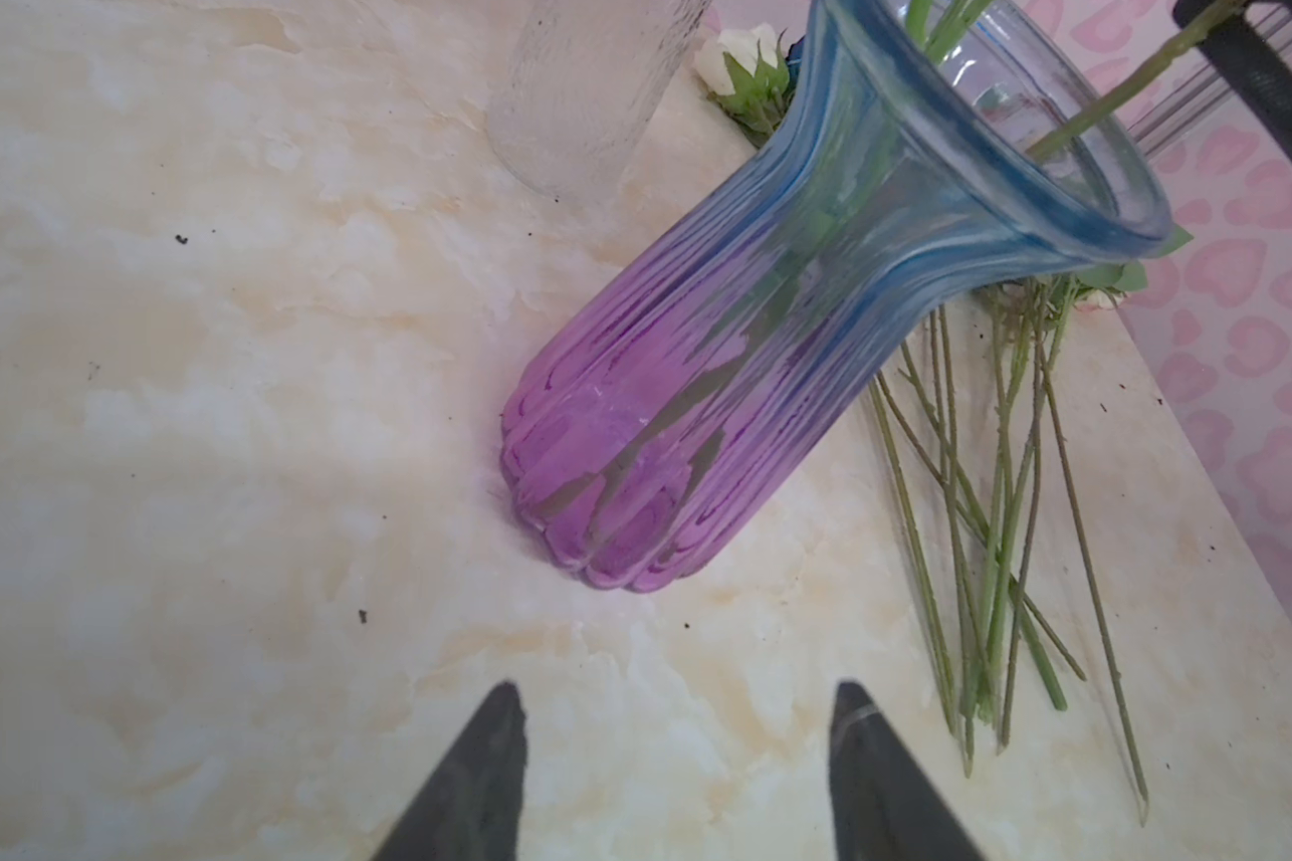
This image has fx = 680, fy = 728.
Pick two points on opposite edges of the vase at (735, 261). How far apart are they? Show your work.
Actual size ≈ 21.6 cm
Edge pixels: (503, 425), (1049, 41)
Apparent size = √((1049 − 503)² + (425 − 41)²) = 668 px
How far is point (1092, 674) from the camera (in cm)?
41.0
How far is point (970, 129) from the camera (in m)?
0.12
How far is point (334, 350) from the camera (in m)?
0.27
